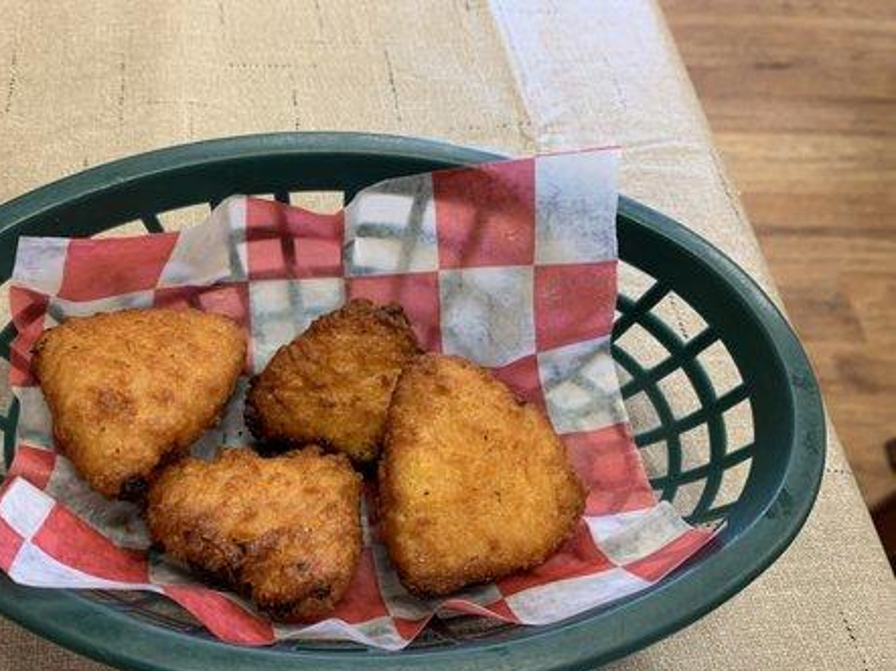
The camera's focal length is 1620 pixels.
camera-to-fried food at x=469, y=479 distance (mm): 391
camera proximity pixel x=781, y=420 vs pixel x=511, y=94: pixel x=781, y=420
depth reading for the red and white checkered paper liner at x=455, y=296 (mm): 434
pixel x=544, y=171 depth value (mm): 413
